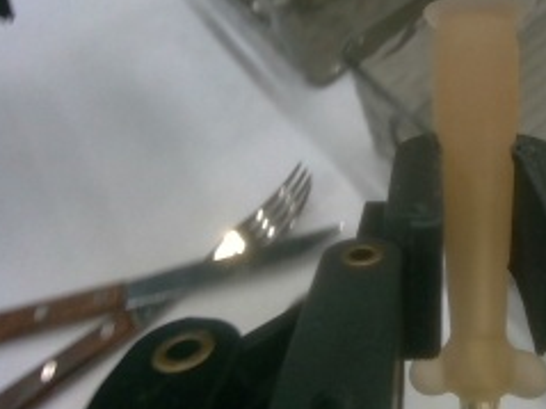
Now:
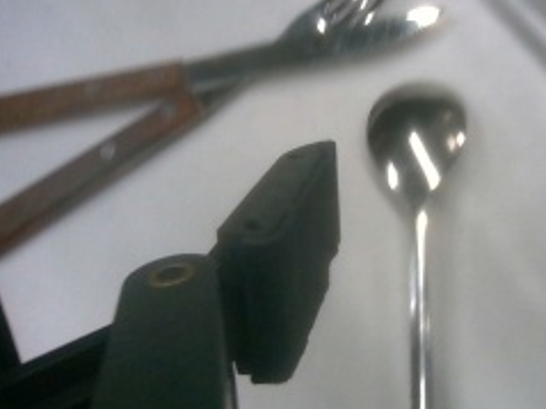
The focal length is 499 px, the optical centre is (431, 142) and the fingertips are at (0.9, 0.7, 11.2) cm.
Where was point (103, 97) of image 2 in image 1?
[51, 318]
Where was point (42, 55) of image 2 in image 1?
[0, 280]
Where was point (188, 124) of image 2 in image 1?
[124, 338]
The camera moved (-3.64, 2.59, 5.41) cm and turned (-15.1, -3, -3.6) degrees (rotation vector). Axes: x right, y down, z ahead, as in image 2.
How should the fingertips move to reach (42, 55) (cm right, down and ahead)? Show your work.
In image 1: (0, 280)
Lens distortion: small
Without the rotation = (0, 280) rotated by (15.1, 3, 3.6) degrees = (52, 118)
Disparity in y = 118 - 55 = 63 px
Pixels from centre = 118 - 142 = -24 px
Depth = (focal length * move down - pixels from centre * move ahead) / disparity = (499 * 2.59 - (-24) * 5.41) / 63 = (1292.41 - (-129.84)) / 63 = 1422.25 / 63 = 22.6 cm
Right of the camera: about -17.9 cm
Down from the camera: about -3.9 cm
Offset = (right, down, depth) - fingertips = (-17.9, -3.9, 22.6) - (0.9, 0.7, 11.2) = (-18.8, -4.6, 11.4) cm
Between the fingers? no
